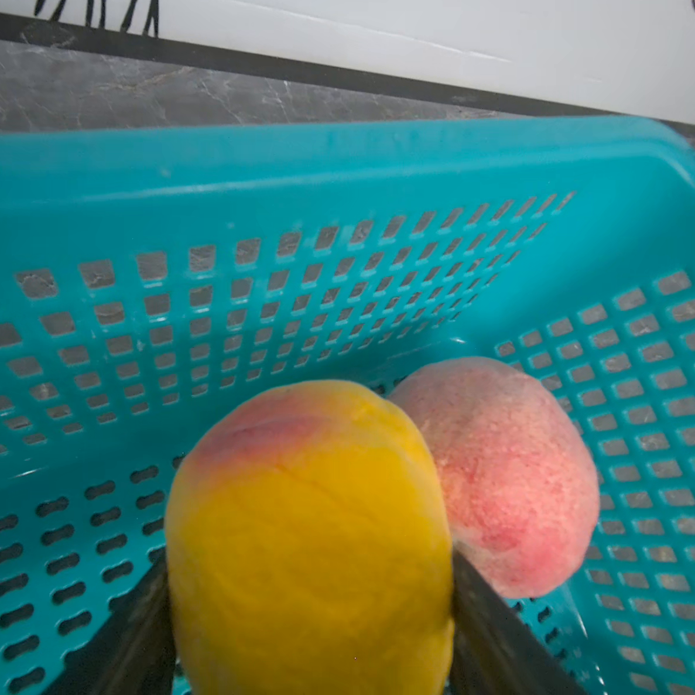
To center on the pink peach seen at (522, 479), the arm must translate right.
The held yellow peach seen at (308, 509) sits 7.4 centimetres from the camera.
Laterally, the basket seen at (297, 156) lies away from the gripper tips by 0.2 centimetres left.
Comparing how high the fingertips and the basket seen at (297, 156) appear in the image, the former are lower.
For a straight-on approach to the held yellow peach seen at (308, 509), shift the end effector 0.0 centimetres right and 2.9 centimetres up.
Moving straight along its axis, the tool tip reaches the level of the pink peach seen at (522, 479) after 2.7 centimetres.
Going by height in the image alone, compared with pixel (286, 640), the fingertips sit higher.
